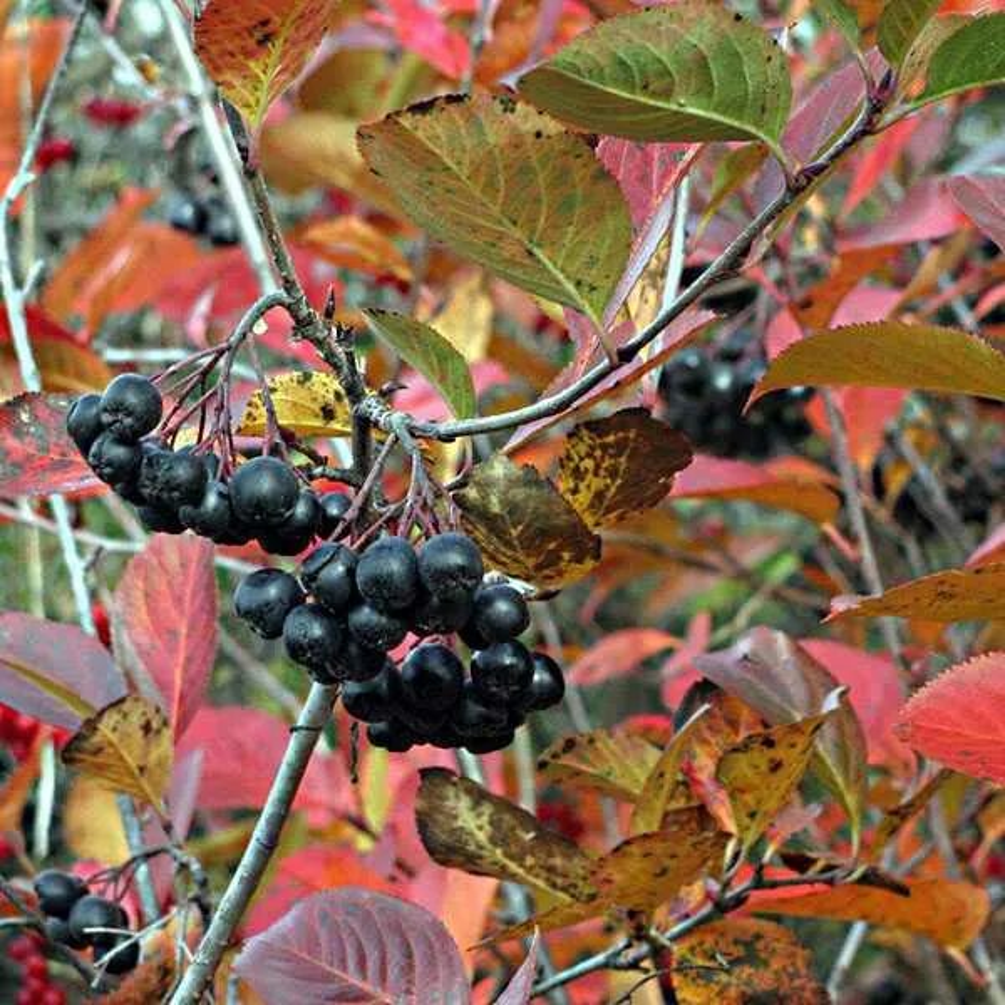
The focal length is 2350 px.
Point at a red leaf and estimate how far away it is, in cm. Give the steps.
Location: (354, 953)
Opposite edges: (242, 953), (459, 955)
Span in the image = √((459 - 242)² + (955 - 953)²) = 217 px
Physical span ≈ 3.0 cm
Depth = focal length × physical span / span in the image = 2350 × 3.0 / 217 = 32.5 cm
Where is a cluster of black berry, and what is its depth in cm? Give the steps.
Location: (399, 607)
Opposite edges: (248, 577), (556, 700)
Span in the image = √((556 - 248)² + (700 - 577)²) = 332 px
Physical span ≈ 4.2 cm
Depth = focal length × physical span / span in the image = 2350 × 4.2 / 332 = 29.7 cm
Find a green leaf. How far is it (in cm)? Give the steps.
Location: (506, 193)
Opposite edges: (382, 119), (623, 267)
Span in the image = √((623 - 382)² + (267 - 119)²) = 283 px
Physical span ≈ 3.5 cm
Depth = focal length × physical span / span in the image = 2350 × 3.5 / 283 = 29.1 cm
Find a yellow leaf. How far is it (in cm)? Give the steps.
Location: (498, 838)
Opposite edges: (417, 798), (595, 890)
Span in the image = √((595 - 417)² + (890 - 798)²) = 200 px
Physical span ≈ 2.9 cm
Depth = focal length × physical span / span in the image = 2350 × 2.9 / 200 = 34.1 cm
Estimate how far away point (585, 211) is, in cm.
29.8
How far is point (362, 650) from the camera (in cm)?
29.7
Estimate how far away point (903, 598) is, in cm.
31.2
